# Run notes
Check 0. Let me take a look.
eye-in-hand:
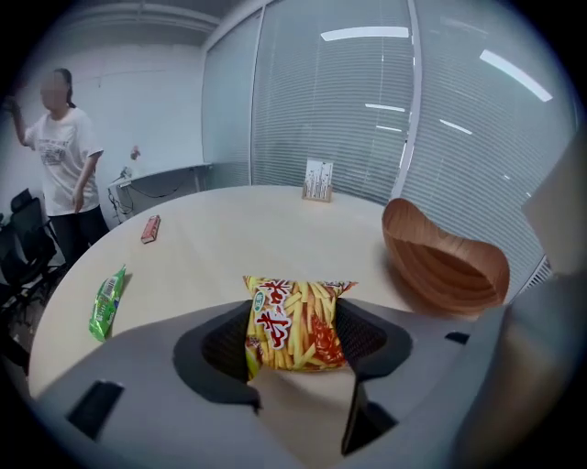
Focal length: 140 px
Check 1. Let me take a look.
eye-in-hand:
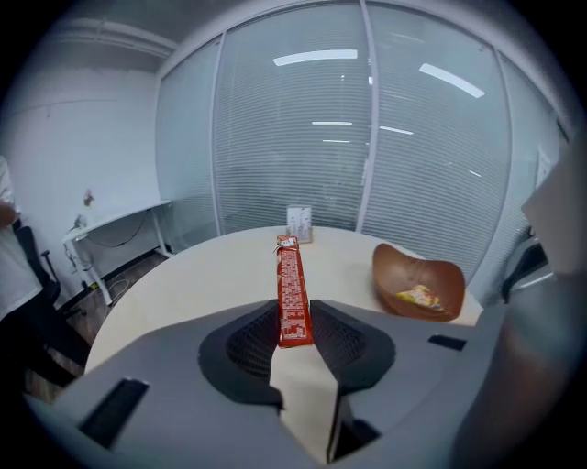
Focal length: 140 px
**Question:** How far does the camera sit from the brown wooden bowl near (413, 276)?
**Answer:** The camera is 12.0 inches from the brown wooden bowl near (413, 276).

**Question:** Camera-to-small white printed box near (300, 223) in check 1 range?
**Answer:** Approximately 20.6 inches.

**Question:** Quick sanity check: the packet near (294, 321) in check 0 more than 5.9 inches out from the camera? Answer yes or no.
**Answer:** no

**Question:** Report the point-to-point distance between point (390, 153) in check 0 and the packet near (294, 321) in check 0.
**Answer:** It's about 31.1 inches.

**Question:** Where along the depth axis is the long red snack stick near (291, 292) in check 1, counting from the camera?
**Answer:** The camera is 4.4 inches from the long red snack stick near (291, 292) in check 1.

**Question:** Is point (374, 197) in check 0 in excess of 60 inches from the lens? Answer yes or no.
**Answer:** no

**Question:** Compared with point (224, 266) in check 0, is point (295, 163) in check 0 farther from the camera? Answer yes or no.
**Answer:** yes

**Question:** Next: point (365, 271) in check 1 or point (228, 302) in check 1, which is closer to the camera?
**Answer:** Point (228, 302) in check 1 is nearer.

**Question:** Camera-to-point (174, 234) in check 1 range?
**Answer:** The camera is 55.9 inches from point (174, 234) in check 1.

